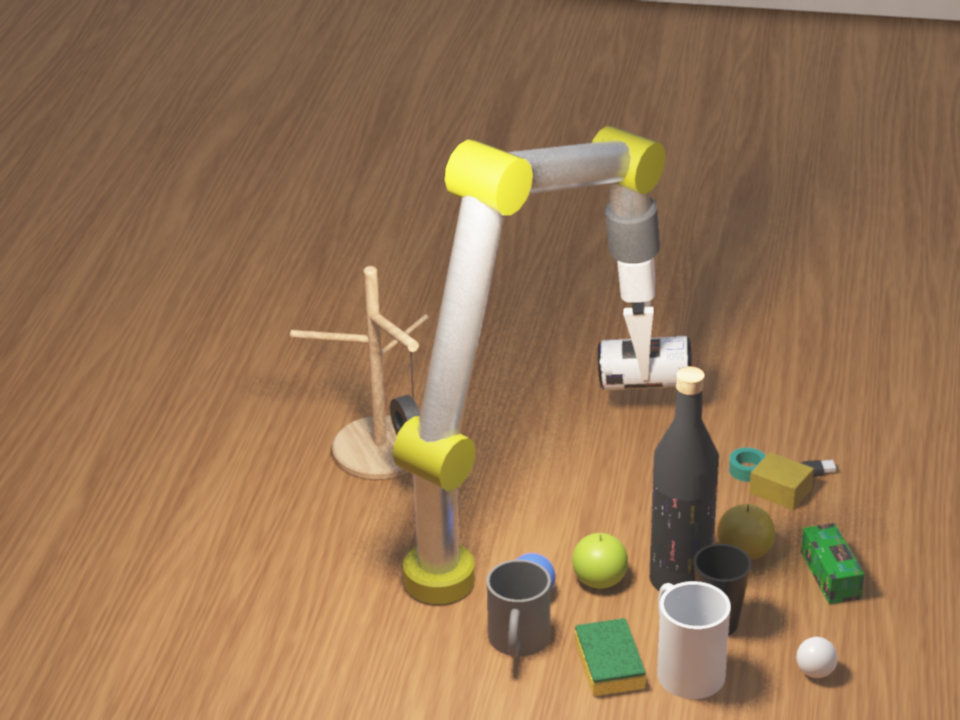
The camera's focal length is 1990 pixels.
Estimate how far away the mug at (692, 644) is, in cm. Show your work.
Physical size ≈ 13.0 cm
Edges: (692, 698), (694, 582)
Size in pixels = √((694 - 692)² + (698 - 582)²) = 116 px
Distance = focal length × physical size / size in pixels = 1990 × 13.0 / 116 = 223.0 cm
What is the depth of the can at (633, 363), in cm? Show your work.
Physical size ≈ 12.3 cm
Edges: (598, 365), (691, 360)
Size in pixels = √((691 - 598)² + (365 - 360)²) = 93 px
Distance = focal length × physical size / size in pixels = 1990 × 12.3 / 93 = 263.2 cm
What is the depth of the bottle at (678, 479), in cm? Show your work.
Physical size ≈ 7.4 cm
Edges: (653, 478), (717, 481)
Size in pixels = √((717 - 653)² + (481 - 478)²) = 64 px
Distance = focal length × physical size / size in pixels = 1990 × 7.4 / 64 = 230.1 cm
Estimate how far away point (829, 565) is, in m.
2.374
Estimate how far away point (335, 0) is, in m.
3.820
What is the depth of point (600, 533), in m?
2.405
